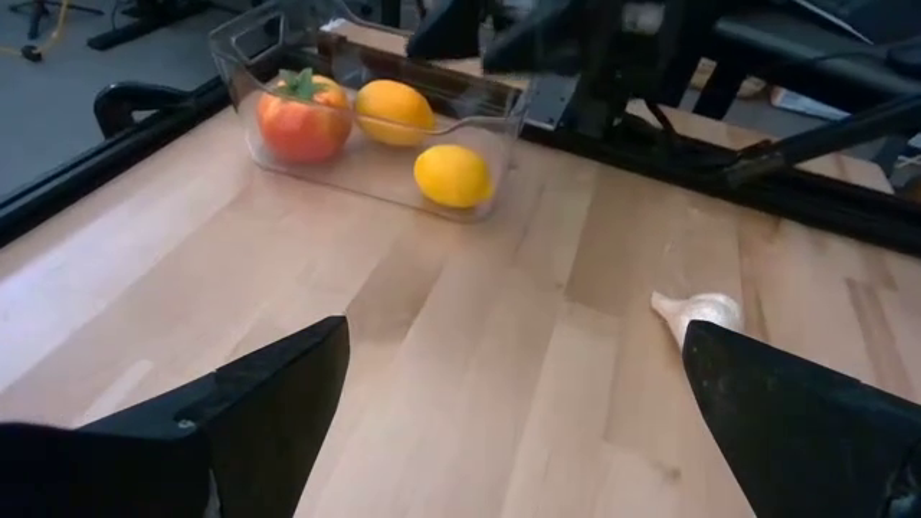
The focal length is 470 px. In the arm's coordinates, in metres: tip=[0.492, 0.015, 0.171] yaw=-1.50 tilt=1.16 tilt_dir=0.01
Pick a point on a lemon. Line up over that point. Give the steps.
Lemon: pixel (452, 174)
Going straight down, the gripper lands: below the picture
Error right in the picture ≈ -0.005 m
Error up in the picture ≈ 0.256 m
Picture right, in the arm's axes = (cos(yaw), sin(yaw)) = (cos(-1.50), sin(-1.50)) = (0.071, -0.997)
Picture up, in the arm's axes = (-sin(yaw), cos(yaw)) = (0.997, 0.071)
Move = error right × picture right + error up × picture up = -0.005 × (0.071, -0.997) + 0.256 × (0.997, 0.071) = (0.255, 0.023) m
New position = tip + move = (0.492, 0.015) + (0.255, 0.023) = (0.747, 0.038) m
Length of the move = √(0.255² + 0.023²) = 0.256 m
Lined up to begin with (within 0.02 m)? 0.256 ≥ 0.02, so no
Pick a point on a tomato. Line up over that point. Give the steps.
Tomato: pixel (302, 118)
Going straight down, the gripper lands: below the picture
Error right in the picture ≈ -0.131 m
Error up in the picture ≈ 0.292 m
Picture right, in the arm's axes = (cos(yaw), sin(yaw)) = (cos(-1.50), sin(-1.50)) = (0.071, -0.997)
Picture up, in the arm's axes = (-sin(yaw), cos(yaw)) = (0.997, 0.071)
Move = error right × picture right + error up × picture up = -0.131 × (0.071, -0.997) + 0.292 × (0.997, 0.071) = (0.282, 0.151) m
New position = tip + move = (0.492, 0.015) + (0.282, 0.151) = (0.774, 0.166) m
Length of the move = √(0.282² + 0.151²) = 0.320 m
Lined up to begin with (within 0.02 m)? 0.320 ≥ 0.02, so no
